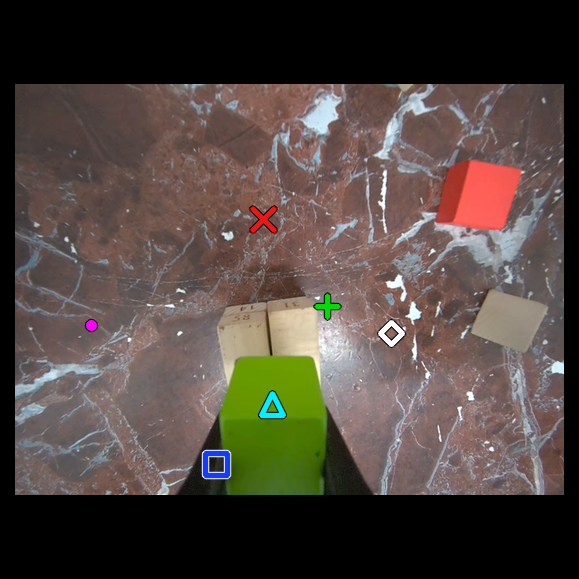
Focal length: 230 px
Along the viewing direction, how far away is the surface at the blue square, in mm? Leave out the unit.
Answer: 64
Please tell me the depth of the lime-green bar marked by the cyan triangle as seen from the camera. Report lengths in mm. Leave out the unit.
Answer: 68
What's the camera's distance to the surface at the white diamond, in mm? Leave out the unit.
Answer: 157
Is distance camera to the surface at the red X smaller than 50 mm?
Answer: Nope
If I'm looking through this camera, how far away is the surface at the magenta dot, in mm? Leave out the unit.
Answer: 136
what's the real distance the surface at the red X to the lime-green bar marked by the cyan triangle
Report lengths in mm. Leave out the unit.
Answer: 95
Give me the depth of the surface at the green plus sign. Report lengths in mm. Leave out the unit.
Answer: 148
